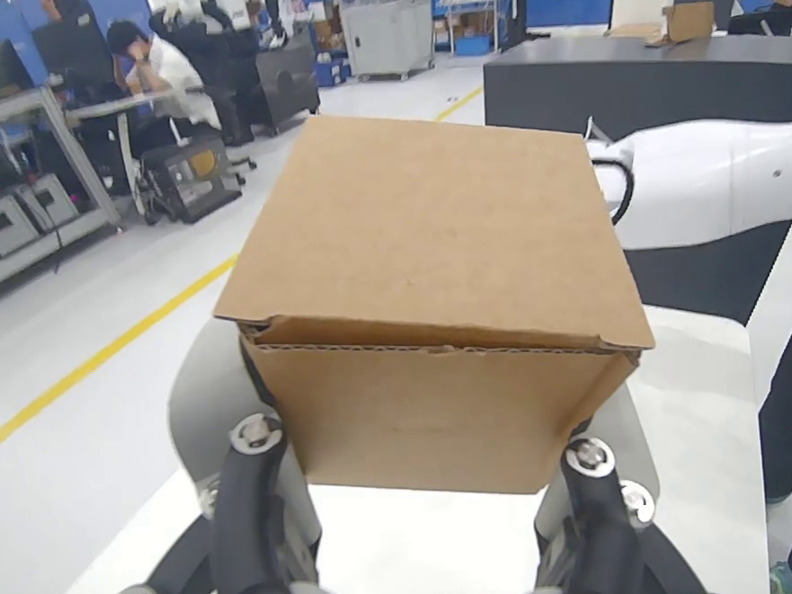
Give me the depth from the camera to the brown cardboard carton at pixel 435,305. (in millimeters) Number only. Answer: 81
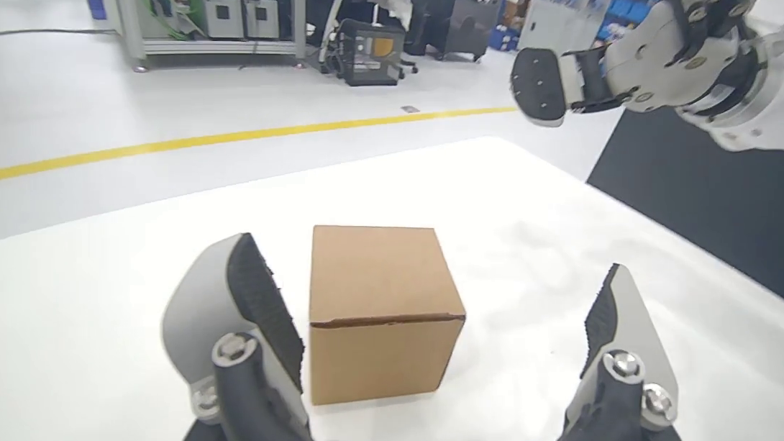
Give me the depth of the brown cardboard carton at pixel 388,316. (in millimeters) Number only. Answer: 174
